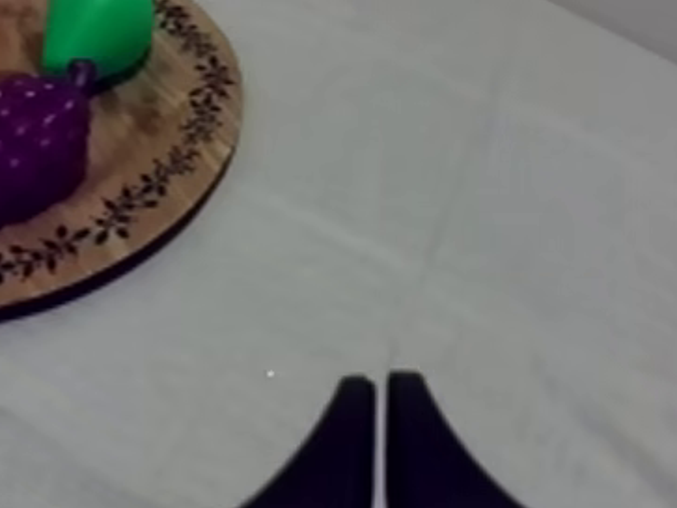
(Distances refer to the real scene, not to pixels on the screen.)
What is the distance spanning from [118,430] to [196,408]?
0.107 ft

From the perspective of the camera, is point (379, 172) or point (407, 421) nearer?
point (407, 421)

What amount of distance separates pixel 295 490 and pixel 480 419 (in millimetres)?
239

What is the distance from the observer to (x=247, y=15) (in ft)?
1.525

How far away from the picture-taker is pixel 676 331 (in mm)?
355

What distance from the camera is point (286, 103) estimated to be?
0.412 m

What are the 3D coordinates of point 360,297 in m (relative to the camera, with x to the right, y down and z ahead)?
(0.010, 0.020, 0.330)

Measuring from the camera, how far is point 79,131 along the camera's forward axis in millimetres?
318

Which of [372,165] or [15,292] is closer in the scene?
[15,292]

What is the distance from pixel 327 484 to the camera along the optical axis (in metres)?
0.074

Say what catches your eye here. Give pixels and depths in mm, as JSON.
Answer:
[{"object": "pear", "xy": [99, 15], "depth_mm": 361}]

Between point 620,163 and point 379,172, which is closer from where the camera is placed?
point 379,172

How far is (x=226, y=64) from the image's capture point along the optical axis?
41.0 cm

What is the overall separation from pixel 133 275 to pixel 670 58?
1.603ft

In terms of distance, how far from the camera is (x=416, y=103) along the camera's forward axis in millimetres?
439

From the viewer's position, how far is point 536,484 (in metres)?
0.280

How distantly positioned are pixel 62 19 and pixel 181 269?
6.43 inches

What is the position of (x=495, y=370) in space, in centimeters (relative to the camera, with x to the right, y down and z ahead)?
(7.0, 5.3, 31.8)
